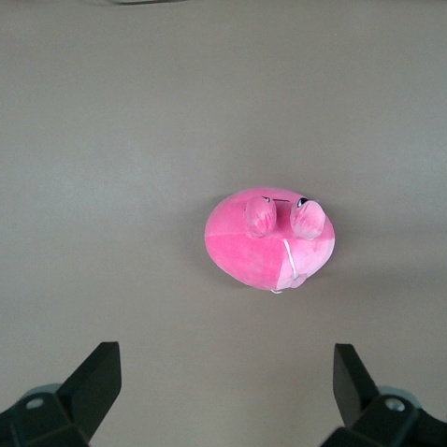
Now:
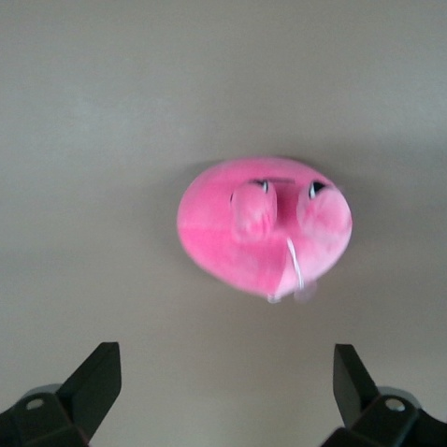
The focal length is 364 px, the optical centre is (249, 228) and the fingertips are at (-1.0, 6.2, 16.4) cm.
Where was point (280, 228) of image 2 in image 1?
[278, 231]
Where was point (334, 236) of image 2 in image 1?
[315, 232]
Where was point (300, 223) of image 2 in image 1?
[292, 227]
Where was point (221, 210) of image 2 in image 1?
[238, 220]
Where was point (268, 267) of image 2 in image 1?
[271, 262]
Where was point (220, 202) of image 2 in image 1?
[237, 215]
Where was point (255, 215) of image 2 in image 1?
[261, 214]
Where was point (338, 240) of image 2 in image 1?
[321, 242]
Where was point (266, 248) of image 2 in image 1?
[268, 246]
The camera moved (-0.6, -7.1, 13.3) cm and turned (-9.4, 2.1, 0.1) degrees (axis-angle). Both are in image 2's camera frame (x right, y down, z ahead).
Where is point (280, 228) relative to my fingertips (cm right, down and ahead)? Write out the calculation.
In image 1: (278, 231)
Lens distortion: small
Corrected for the turn = (278, 231) rotated by (9.4, -2.1, -0.1) degrees = (265, 171)
Parallax in y = 171 - 228 = -57 px
Pixels from centre = 171 - 228 = -57 px
Depth = (focal length * move down - pixels from centre * move ahead) / parallax = (364 * (-7.1) - (-57) * 13.3) / (-57) = (-2584.4 - (-758.1)) / (-57) = -1826.3 / (-57) = 32.0 cm
Right of the camera = (x - centre x) * depth / focal length = (280 - 249) * 32.0 / 364 = 2.7 cm
Down from the camera = (y - centre y) * depth / focal length = (228 - 228) * 32.0 / 364 = 0.0 cm
From the fingertips = (right, down, depth) - fingertips = (2.7, 0.0, 32.0) - (-1.0, 6.2, 16.4) = (3.7, -6.2, 15.6) cm
Would closing now pinch that exact spot? no
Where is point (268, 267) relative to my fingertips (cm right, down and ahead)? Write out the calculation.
In image 1: (271, 262)
Lens distortion: small
Corrected for the turn = (271, 262) rotated by (9.4, -2.1, -0.1) degrees = (258, 202)
Parallax in y = 202 - 267 = -65 px
Pixels from centre = 202 - 228 = -26 px
Depth = (focal length * move down - pixels from centre * move ahead) / parallax = (364 * (-7.1) - (-26) * 13.3) / (-65) = (-2584.4 - (-345.8)) / (-65) = -2238.6 / (-65) = 34.4 cm
Right of the camera = (x - centre x) * depth / focal length = (268 - 249) * 34.4 / 364 = 1.8 cm
Down from the camera = (y - centre y) * depth / focal length = (267 - 228) * 34.4 / 364 = 3.7 cm
From the fingertips = (right, down, depth) - fingertips = (1.8, 3.7, 34.4) - (-1.0, 6.2, 16.4) = (2.8, -2.5, 18.0) cm
Would closing now pinch that exact spot? no
